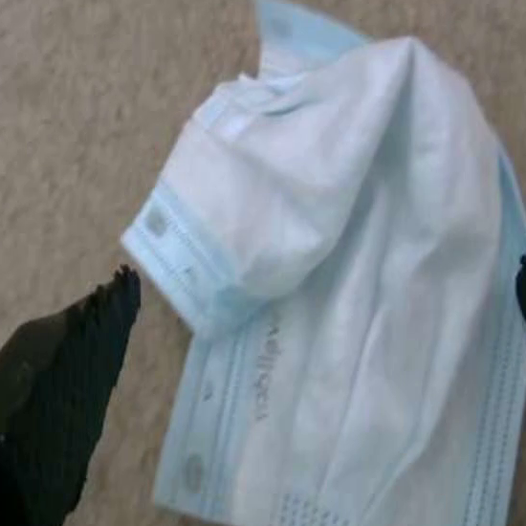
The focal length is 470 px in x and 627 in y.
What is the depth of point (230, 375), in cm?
12.2
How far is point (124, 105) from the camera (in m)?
0.145
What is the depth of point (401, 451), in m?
0.108
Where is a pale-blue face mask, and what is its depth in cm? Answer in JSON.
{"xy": [332, 230], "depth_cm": 11.2}
